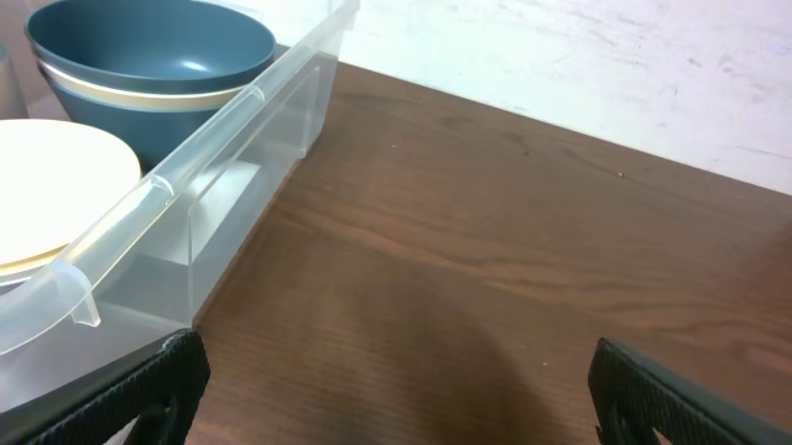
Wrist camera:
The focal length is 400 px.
The approach-axis offset between the TCP and the blue bowl near <168, 47> is 0.333 meters.
The blue bowl near <168, 47> lies to the gripper's left.
In the wrist camera image, pointing straight at the blue bowl near <168, 47> requires the gripper to move up.
